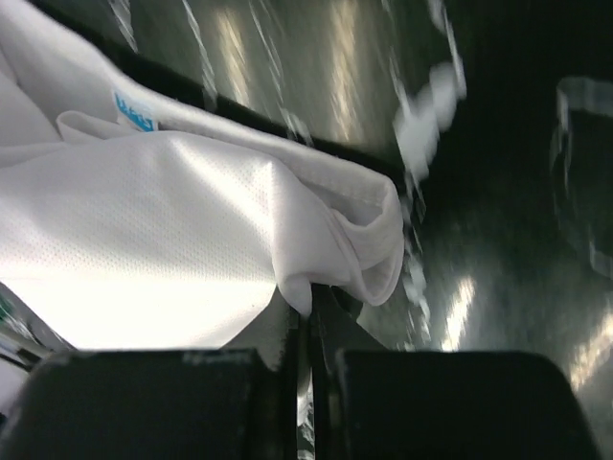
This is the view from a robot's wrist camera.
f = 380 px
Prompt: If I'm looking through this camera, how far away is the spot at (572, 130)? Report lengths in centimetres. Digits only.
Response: 8.4

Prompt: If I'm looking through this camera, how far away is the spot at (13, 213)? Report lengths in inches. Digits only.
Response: 5.1

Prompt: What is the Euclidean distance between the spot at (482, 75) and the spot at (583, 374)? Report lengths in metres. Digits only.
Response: 0.105

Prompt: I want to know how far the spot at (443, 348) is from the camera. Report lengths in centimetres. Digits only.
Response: 14.6

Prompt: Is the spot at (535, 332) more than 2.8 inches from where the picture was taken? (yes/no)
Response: Yes.

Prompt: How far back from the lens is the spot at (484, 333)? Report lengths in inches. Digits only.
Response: 5.2

